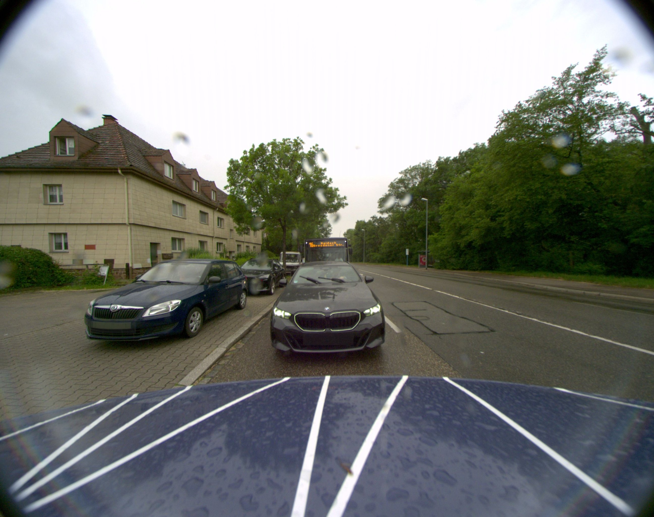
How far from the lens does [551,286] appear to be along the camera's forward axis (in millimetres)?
13125

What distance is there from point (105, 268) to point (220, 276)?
12142 mm

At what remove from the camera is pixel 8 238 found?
12.7 m

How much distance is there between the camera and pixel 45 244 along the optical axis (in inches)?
503

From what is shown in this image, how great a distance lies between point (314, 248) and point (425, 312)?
24.4 feet

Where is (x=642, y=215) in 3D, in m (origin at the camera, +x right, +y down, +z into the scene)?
(16.96, -2.47, 12.41)

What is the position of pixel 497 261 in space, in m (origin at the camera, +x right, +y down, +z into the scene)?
(17.64, 0.04, 23.95)

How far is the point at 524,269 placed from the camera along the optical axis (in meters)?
20.6

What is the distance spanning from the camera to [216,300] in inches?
200

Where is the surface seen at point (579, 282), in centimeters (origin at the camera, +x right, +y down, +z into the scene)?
(1494, 125, 1367)

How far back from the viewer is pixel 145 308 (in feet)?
12.2

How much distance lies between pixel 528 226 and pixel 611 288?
7105 mm

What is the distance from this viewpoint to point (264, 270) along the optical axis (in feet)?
39.6

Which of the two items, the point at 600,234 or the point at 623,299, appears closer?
the point at 623,299

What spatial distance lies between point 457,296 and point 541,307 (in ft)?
8.19

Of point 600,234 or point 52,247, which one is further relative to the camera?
point 600,234

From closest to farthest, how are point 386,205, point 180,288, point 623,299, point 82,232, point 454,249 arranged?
1. point 180,288
2. point 623,299
3. point 82,232
4. point 454,249
5. point 386,205

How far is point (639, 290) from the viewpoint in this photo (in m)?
10.7

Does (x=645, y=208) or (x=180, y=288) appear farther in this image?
(x=645, y=208)

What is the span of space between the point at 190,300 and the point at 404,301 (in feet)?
22.9

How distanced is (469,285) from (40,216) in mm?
24267

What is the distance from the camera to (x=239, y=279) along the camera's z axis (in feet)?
21.9

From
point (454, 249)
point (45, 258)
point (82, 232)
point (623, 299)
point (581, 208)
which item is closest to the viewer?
point (623, 299)
